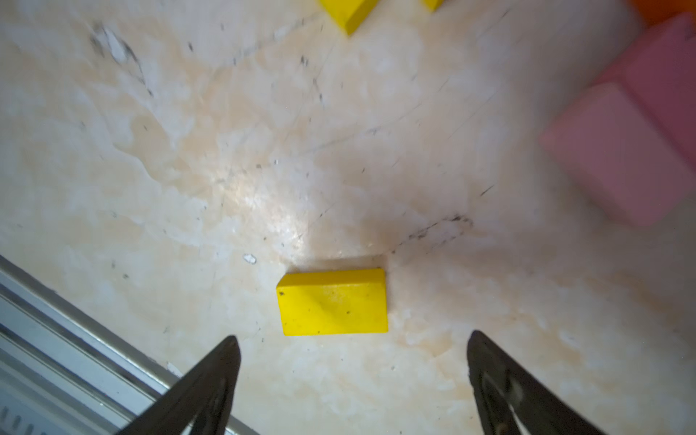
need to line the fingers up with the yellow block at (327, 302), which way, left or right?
left
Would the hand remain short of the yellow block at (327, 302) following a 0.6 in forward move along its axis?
yes
